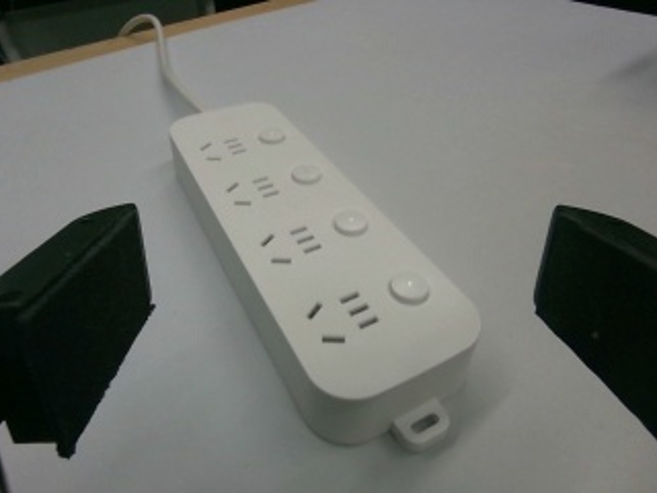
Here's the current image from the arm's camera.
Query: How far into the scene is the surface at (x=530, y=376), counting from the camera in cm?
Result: 18.0 cm.
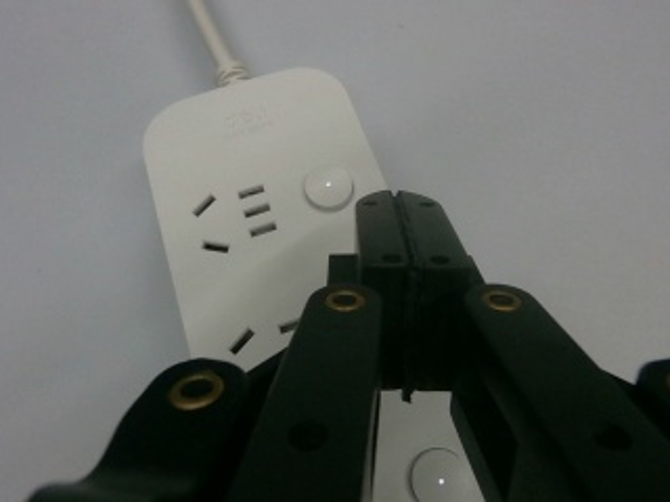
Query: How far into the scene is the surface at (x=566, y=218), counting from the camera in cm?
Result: 16.5 cm.
